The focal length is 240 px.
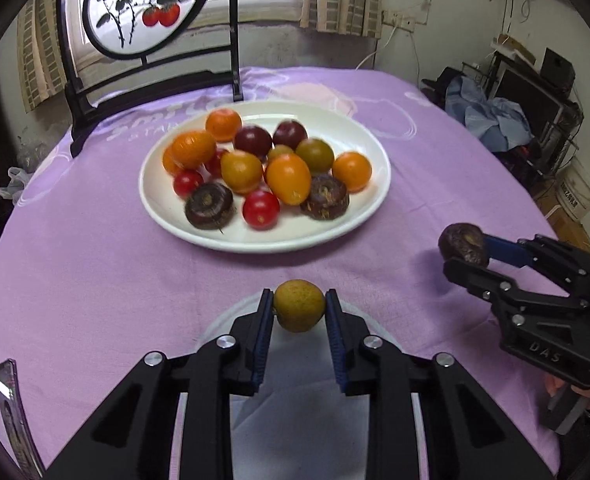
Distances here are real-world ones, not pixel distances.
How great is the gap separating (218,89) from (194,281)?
41.3 cm

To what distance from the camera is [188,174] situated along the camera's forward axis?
0.649 feet

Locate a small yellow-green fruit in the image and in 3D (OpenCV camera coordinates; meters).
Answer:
(298, 310), at (0.002, 0.033, 0.109)

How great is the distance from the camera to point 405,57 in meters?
0.863

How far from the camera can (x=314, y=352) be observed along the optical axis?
0.148 metres

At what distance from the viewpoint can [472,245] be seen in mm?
136

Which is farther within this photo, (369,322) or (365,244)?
(365,244)

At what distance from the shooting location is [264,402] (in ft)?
0.414

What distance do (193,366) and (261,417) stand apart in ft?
0.303

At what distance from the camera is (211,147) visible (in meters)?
0.193

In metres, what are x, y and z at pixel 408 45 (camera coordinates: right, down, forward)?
(0.567, -0.976, 0.810)

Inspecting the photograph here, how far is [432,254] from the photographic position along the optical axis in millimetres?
199

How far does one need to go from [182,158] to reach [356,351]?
0.193 meters

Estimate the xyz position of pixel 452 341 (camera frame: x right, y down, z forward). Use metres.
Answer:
(0.125, 0.081, 0.149)

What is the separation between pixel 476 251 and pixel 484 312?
0.264 feet

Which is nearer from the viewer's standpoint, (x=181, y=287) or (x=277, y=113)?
(x=181, y=287)

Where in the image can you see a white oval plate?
(294, 230)

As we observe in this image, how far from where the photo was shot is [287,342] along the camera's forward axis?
152mm

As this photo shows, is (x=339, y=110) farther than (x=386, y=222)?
Yes
